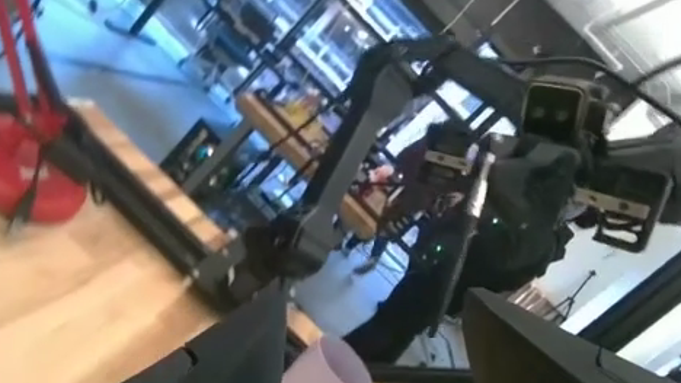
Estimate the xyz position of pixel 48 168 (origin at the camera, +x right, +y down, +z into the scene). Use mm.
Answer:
(-312, -25, 504)

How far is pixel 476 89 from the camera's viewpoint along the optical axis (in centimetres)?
52.9

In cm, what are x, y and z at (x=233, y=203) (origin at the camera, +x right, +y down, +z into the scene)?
(-61.1, 7.0, 270.2)

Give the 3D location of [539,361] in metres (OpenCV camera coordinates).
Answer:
(0.032, 0.027, 0.073)

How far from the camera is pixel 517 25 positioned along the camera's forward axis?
446.8 centimetres

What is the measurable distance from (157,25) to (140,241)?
4309 millimetres

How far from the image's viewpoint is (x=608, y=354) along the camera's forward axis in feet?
0.236

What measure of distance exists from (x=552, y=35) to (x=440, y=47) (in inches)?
175.35

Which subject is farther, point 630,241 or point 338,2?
point 338,2

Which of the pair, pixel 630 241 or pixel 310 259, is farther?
pixel 310 259

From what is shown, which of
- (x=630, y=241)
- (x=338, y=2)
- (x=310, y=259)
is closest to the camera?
(x=630, y=241)

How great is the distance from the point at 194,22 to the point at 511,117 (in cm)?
436.1

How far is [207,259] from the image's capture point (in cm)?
64.5

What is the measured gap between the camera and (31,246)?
1.516 feet

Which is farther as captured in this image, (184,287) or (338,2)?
(338,2)

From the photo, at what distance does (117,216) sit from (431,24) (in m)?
4.263

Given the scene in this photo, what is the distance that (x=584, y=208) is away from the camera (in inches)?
13.63

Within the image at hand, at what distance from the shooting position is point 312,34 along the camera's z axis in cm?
424.0

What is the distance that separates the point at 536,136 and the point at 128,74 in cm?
391.9

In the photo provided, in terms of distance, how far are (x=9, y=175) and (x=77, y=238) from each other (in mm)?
94

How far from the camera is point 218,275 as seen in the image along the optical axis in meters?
0.624

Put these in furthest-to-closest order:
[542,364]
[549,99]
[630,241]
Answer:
[549,99], [630,241], [542,364]

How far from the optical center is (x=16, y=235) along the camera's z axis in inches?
18.03
